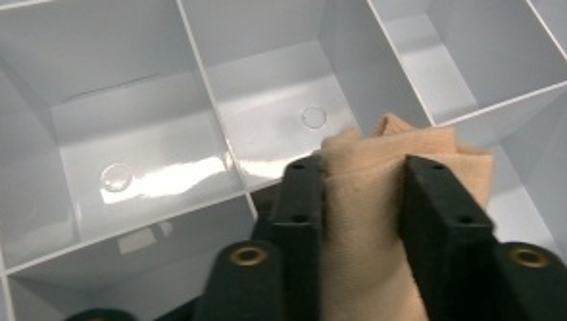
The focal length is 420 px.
Query: Tell me how far into the scene the folded tan cloth at (377, 225) sits, measured from the camera. I need it in cm.
Result: Approximately 9.5cm.
Query: Find the depth of the pale blue compartment tray at (89, 129). I need it in cm.
Result: Approximately 17.8cm.
Query: Which is nearest the camera out of the surface at (6, 110) and the surface at (183, 183)?
Result: The surface at (6, 110).
Query: Which has the larger distance to the camera, the surface at (452, 87) or the surface at (419, 198)?
Result: The surface at (452, 87).
